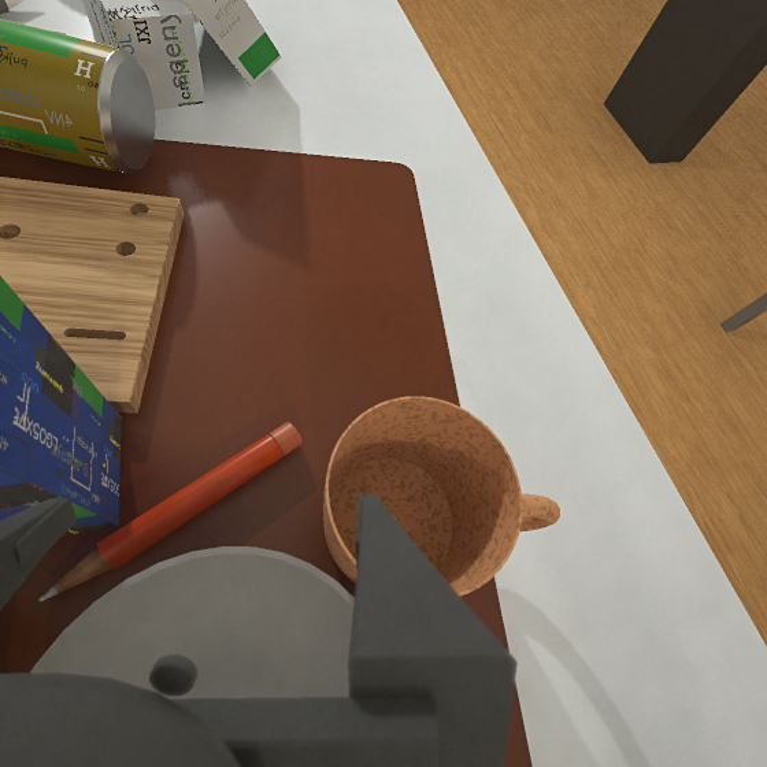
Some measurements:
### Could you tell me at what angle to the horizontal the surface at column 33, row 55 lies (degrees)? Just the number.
20

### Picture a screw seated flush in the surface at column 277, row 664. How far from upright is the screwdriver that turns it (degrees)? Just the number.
1

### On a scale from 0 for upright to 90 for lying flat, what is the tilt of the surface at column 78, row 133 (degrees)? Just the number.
11

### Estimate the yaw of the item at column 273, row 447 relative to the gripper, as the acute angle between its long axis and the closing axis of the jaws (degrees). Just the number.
39

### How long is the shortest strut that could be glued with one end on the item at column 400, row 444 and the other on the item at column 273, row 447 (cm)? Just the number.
2.9

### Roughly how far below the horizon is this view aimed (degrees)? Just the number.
61

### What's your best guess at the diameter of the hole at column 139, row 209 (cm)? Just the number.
1.1

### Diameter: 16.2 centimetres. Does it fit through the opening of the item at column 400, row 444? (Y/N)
N.

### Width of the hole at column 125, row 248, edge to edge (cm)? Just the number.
1.1

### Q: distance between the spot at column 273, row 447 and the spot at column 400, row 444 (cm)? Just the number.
6.9

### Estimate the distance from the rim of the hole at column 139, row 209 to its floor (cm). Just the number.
0.8

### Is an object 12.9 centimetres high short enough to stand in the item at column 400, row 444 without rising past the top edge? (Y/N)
N.

